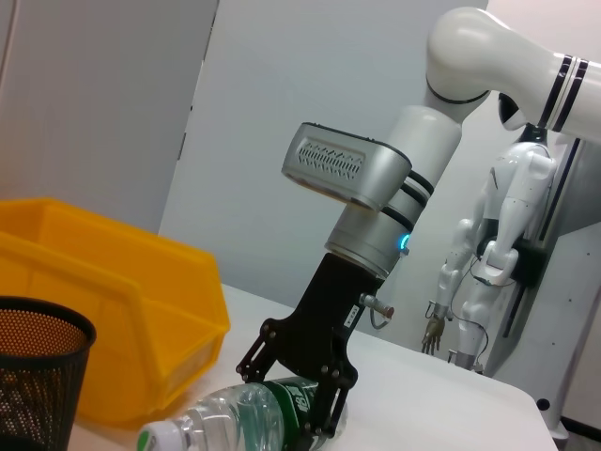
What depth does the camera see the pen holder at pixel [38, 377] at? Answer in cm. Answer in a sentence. Seen from the camera, the pen holder at pixel [38, 377] lies at a depth of 30.4 centimetres.
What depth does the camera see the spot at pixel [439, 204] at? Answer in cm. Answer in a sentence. Seen from the camera, the spot at pixel [439, 204] lies at a depth of 255.3 centimetres.
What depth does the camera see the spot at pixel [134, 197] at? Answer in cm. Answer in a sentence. Seen from the camera, the spot at pixel [134, 197] lies at a depth of 79.8 centimetres.
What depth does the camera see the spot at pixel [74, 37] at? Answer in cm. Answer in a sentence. Seen from the camera, the spot at pixel [74, 37] lies at a depth of 56.5 centimetres.
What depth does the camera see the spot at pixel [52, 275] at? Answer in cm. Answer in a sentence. Seen from the camera, the spot at pixel [52, 275] lies at a depth of 41.8 centimetres.
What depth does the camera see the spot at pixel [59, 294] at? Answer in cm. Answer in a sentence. Seen from the camera, the spot at pixel [59, 294] lies at a depth of 41.9 centimetres.
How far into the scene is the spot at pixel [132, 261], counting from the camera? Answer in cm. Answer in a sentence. The distance from the camera to the spot at pixel [132, 261] is 54.1 centimetres.
